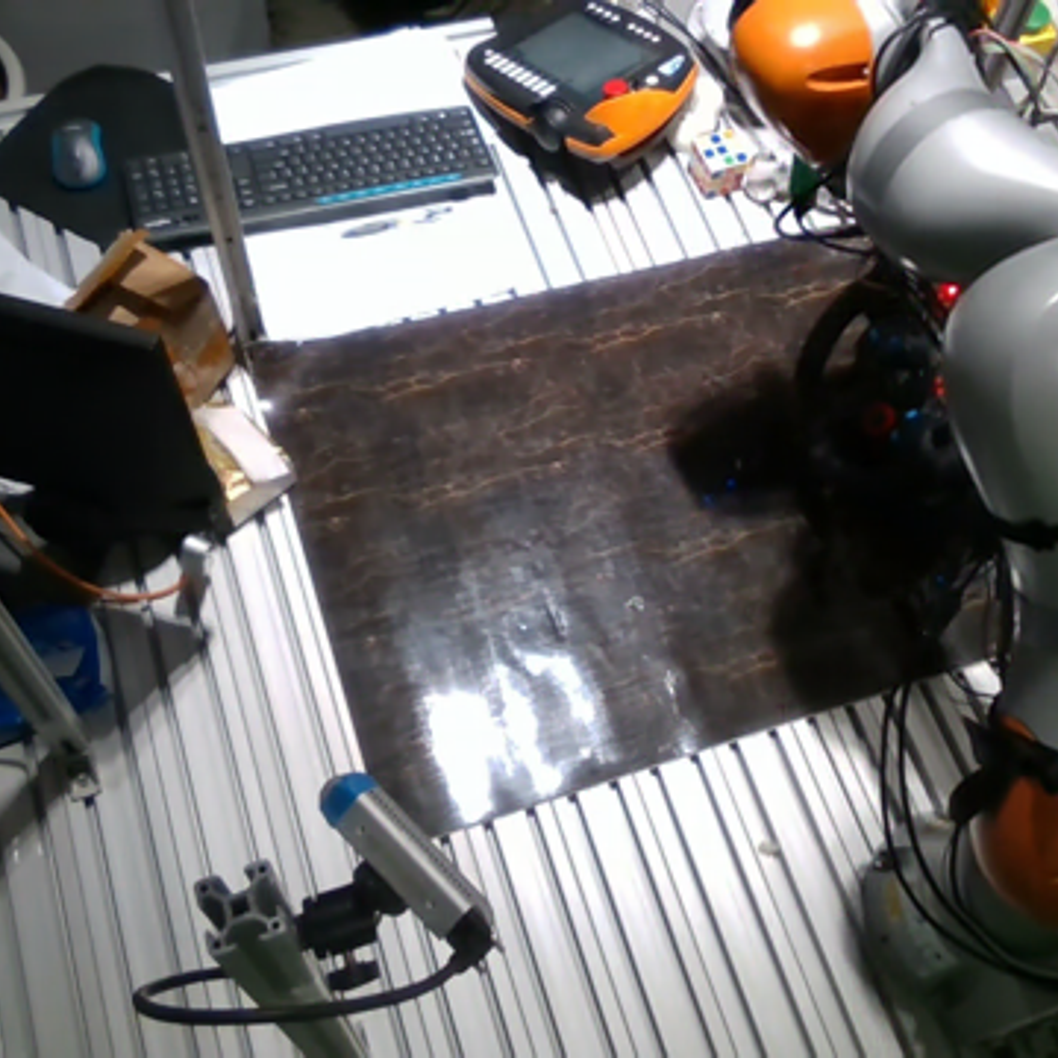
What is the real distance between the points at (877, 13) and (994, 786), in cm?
62.2
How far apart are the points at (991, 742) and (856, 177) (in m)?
0.44
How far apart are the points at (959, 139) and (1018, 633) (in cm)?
35.7
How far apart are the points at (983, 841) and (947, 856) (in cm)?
20.8
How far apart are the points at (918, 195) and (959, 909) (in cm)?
61.2
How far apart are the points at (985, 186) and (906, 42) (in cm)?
23.2
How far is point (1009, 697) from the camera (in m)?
0.98
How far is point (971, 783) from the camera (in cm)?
100.4
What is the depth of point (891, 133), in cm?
98.3
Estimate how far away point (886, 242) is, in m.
1.00
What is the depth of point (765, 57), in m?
1.08
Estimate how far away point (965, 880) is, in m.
1.01
